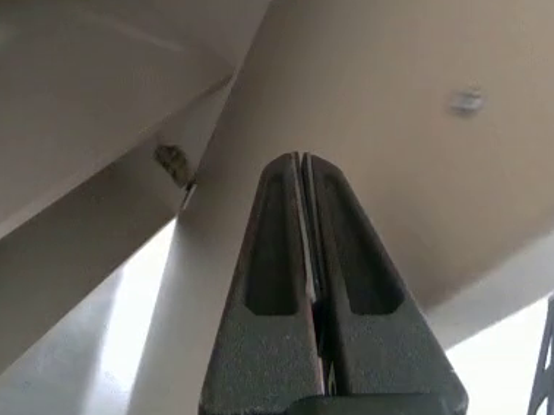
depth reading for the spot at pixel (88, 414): 68 centimeters
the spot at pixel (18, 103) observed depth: 41 centimeters
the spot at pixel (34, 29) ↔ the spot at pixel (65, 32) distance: 3 centimeters
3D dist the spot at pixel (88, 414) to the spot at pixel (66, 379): 6 centimeters
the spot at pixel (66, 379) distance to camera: 68 centimeters
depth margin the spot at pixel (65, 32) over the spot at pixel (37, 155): 8 centimeters
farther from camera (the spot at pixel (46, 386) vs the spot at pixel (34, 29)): the spot at pixel (46, 386)
